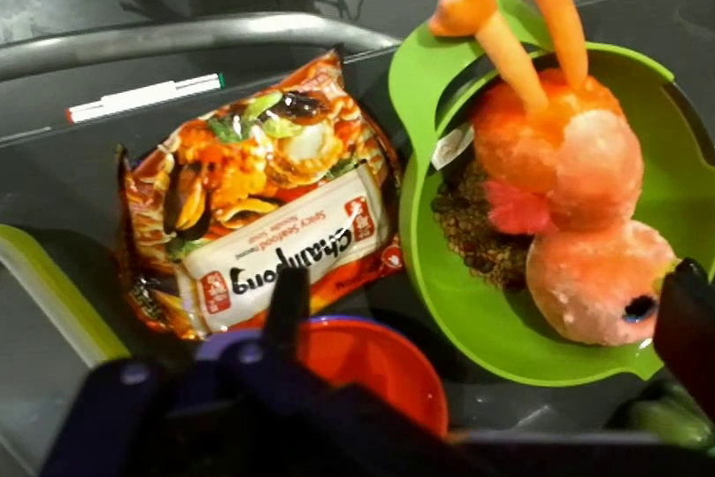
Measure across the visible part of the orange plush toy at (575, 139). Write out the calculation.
Actual size ≈ 7.6 cm
Opposite edges: (479, 162), (628, 127)
Size in pixels = √((628 − 479)² + (162 − 127)²) = 153 px
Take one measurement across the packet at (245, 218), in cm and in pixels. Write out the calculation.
Actual size ≈ 16.6 cm
Opposite edges: (123, 279), (390, 147)
Size in pixels = √((390 − 123)² + (279 − 147)²) = 298 px
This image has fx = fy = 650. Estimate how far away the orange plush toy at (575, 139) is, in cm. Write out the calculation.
Distance from the camera = focal length × actual size ÷ size in pixels = 650 × 7.6 ÷ 153 = 32.3 cm
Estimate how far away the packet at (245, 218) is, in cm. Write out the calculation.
Distance from the camera = focal length × actual size ÷ size in pixels = 650 × 16.6 ÷ 298 = 36.2 cm
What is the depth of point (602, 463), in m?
0.092
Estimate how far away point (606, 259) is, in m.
0.352
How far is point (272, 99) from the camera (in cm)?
35.2
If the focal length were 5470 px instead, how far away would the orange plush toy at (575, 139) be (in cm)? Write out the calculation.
Distance from the camera = focal length × actual size ÷ size in pixels = 5470 × 7.6 ÷ 153 = 271.7 cm
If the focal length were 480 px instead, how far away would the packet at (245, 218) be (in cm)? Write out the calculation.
Distance from the camera = focal length × actual size ÷ size in pixels = 480 × 16.6 ÷ 298 = 26.7 cm
